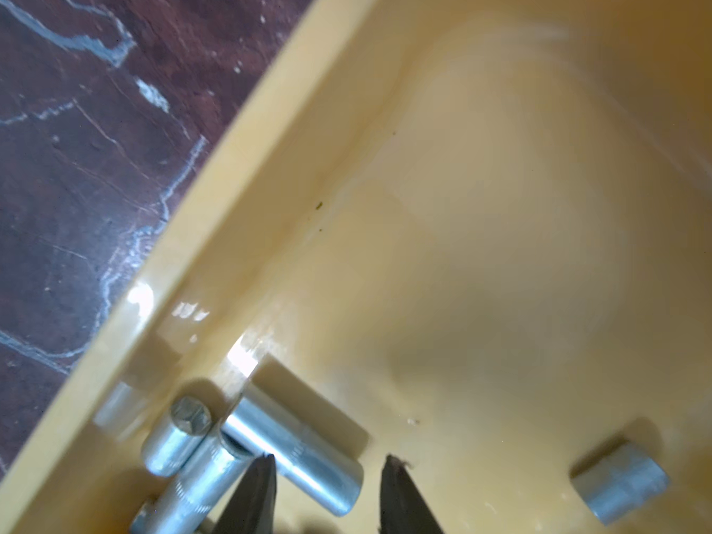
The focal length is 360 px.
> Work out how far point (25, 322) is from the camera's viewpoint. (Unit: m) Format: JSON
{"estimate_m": 0.116}
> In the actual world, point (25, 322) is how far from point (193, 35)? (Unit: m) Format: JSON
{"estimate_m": 0.108}
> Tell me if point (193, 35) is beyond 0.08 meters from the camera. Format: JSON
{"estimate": true}
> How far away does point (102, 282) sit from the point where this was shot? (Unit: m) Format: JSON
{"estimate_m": 0.114}
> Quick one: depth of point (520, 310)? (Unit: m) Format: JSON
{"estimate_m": 0.117}
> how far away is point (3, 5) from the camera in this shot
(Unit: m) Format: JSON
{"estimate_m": 0.095}
